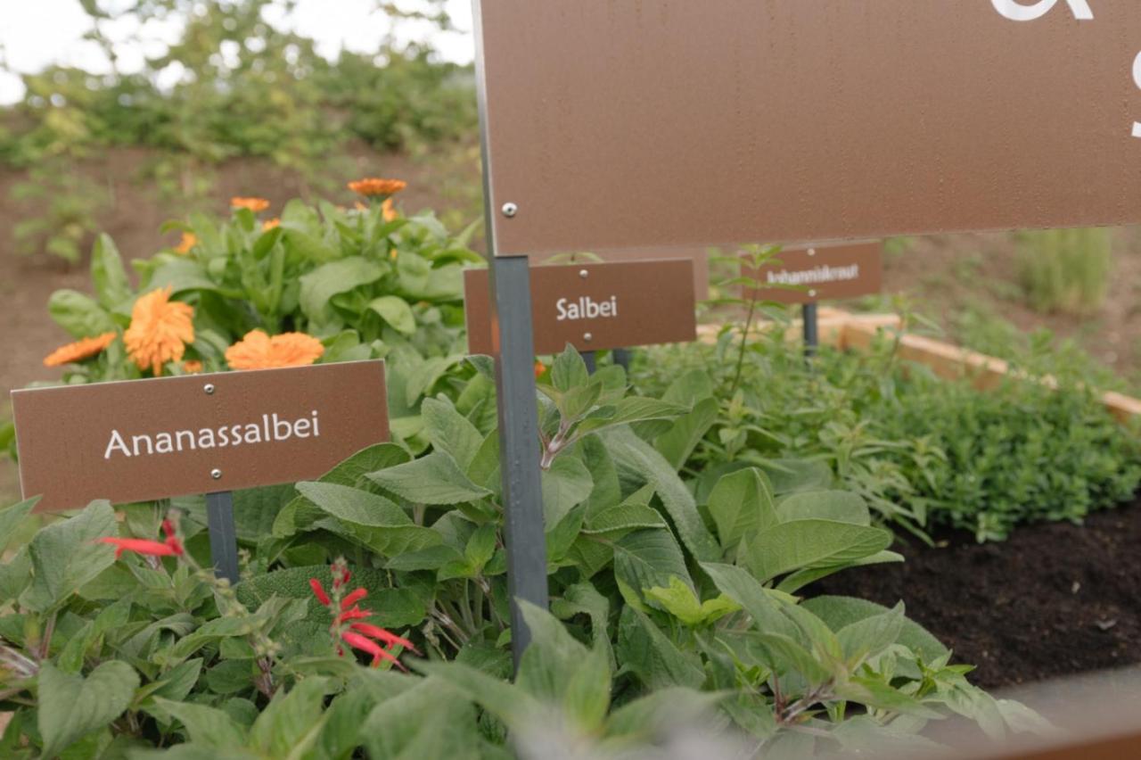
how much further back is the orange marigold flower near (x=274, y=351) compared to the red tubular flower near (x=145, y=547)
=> Subtracting the depth of the red tubular flower near (x=145, y=547) from that of the orange marigold flower near (x=274, y=351) gives 30.2 centimeters.
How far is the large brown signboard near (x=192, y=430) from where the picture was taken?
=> The camera is separated from the large brown signboard near (x=192, y=430) by 84.4 centimeters.
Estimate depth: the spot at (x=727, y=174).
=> The camera is separated from the spot at (x=727, y=174) by 76.0 centimeters.
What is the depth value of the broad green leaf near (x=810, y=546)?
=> The broad green leaf near (x=810, y=546) sits 81.9 centimeters from the camera.
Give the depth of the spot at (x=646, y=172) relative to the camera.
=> From the lens, the spot at (x=646, y=172) is about 74.7 centimeters away.
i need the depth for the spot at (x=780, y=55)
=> The image puts the spot at (x=780, y=55) at a depth of 76.2 centimeters.
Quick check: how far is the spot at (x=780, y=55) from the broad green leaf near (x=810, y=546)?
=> The spot at (x=780, y=55) and the broad green leaf near (x=810, y=546) sit about 25.6 centimeters from each other.
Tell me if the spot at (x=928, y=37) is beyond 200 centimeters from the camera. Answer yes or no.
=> no
